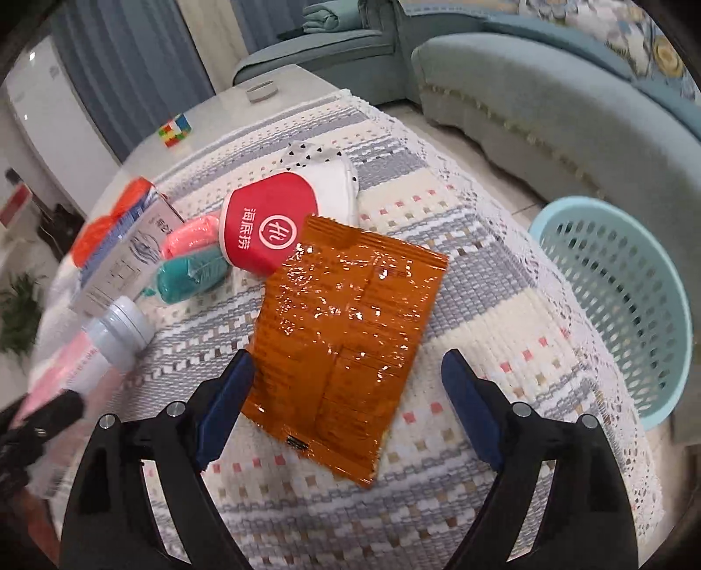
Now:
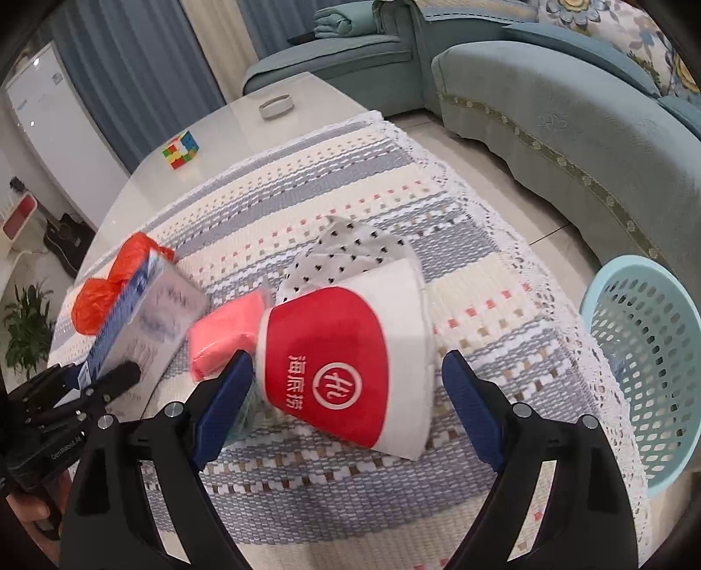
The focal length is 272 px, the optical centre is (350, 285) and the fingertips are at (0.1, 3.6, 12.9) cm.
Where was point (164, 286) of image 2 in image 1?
[156, 215]
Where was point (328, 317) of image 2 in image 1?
[275, 188]
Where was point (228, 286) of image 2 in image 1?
[210, 211]
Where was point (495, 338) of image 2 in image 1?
[419, 219]
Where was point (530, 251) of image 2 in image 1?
[456, 167]
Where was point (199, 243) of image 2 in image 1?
[189, 190]
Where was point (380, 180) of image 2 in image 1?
[338, 132]
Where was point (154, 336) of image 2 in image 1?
[139, 257]
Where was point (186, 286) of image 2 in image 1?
[175, 217]
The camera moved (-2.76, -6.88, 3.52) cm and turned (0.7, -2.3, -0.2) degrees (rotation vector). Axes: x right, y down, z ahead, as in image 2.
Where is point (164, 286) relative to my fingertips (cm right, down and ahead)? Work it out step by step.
Same point in image 1: (156, 215)
Lens distortion: too large to triangulate
Estimated depth ≈ 15.1 cm
Right of the camera ≈ -12.4 cm
Down from the camera ≈ 0.1 cm
Offset = (right, down, depth) − fingertips = (-12.4, 0.1, 15.1) − (0.1, 3.6, 12.9) = (-12.5, -3.5, 2.2) cm
Is that point where the fingertips would close? no
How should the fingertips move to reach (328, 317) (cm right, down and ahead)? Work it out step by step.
Same point in image 1: (275, 188)
Lens distortion: too large to triangulate
Estimated depth ≈ 11.2 cm
Right of the camera = (x − centre x) × depth / focal length = (328 − 350) × 11.2 / 272 = -0.9 cm
Down from the camera = (y − centre y) × depth / focal length = (317 − 285) × 11.2 / 272 = 1.3 cm
Offset = (right, down, depth) − fingertips = (-0.9, 1.3, 11.2) − (0.1, 3.6, 12.9) = (-1.0, -2.3, -1.7) cm
Is that point where the fingertips would close? no
